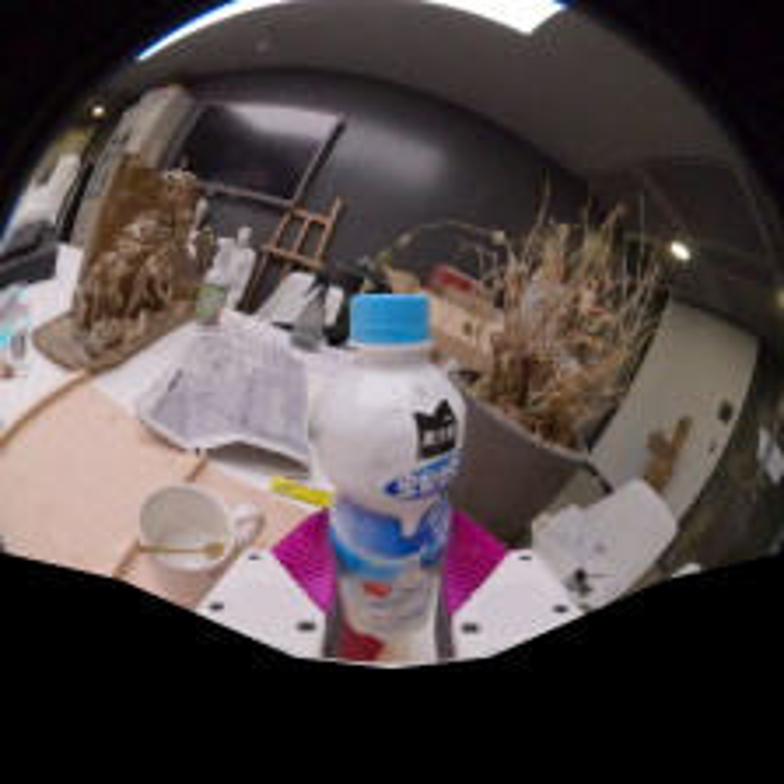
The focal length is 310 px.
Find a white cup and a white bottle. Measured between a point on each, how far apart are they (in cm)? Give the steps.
White cup: pixel (187, 530), depth ≈ 21.9 cm
White bottle: pixel (390, 474), depth ≈ 8.6 cm
Gap across the image ≈ 22.6 cm
Depth gap = 21.9 - 8.6 = 13.3 cm
Total distance = sqrt(gap across the image^2 + depth gap^2) = sqrt(22.6^2 + 13.3^2) = 26.2 cm
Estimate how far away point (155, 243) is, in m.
0.42
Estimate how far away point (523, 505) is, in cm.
31.7
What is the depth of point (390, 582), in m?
0.10
